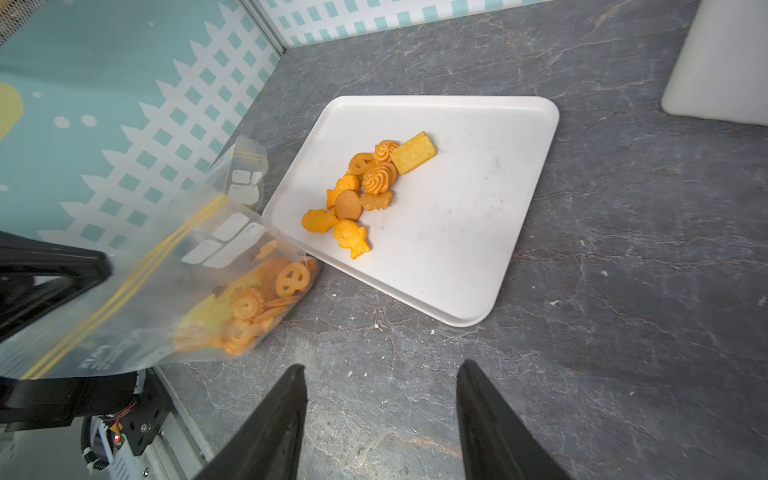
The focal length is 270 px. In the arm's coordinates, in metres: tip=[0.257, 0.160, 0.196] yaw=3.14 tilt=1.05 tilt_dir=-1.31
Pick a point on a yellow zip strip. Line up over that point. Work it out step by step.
Yellow zip strip: at (134, 277)
Spot straight below the gripper: (464, 397)
Offset right in the picture ≈ -0.190 m
Offset up in the picture ≈ 0.067 m
Picture right, in the arm's axes = (cos(yaw), sin(yaw)) = (cos(3.14), sin(3.14)) = (-1.000, 0.002)
Picture up, in the arm's axes = (-sin(yaw), cos(yaw)) = (-0.002, -1.000)
Move = offset right * picture right + offset up * picture up = -0.190 * (-1.000, 0.002) + 0.067 * (-0.002, -1.000) = (0.190, -0.067) m
New position = tip + move = (0.257, 0.160) + (0.190, -0.067) = (0.447, 0.093) m
Distance to move = sqrt(0.190^2 + (-0.067)^2) = 0.201 m
Lined up before moving (within 0.02 m)? 0.201 >= 0.02, so no
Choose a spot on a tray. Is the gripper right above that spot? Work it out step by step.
Tray: at (446, 231)
Spot straight below the gripper: (464, 397)
Offset right in the picture ≈ 0.005 m (measured in the arm's xy plane; from this camera angle, the point appears left of the landing spot)
Offset up in the picture ≈ 0.158 m
Picture right, in the arm's axes = (cos(yaw), sin(yaw)) = (cos(3.14), sin(3.14)) = (-1.000, 0.002)
Picture up, in the arm's axes = (-sin(yaw), cos(yaw)) = (-0.002, -1.000)
Move = offset right * picture right + offset up * picture up = 0.005 * (-1.000, 0.002) + 0.158 * (-0.002, -1.000) = (-0.005, -0.158) m
New position = tip + move = (0.257, 0.160) + (-0.005, -0.158) = (0.252, 0.002) m
Distance to move = sqrt((-0.005)^2 + (-0.158)^2) = 0.158 m
Lined up (within 0.02 m)? 0.158 >= 0.02, so no
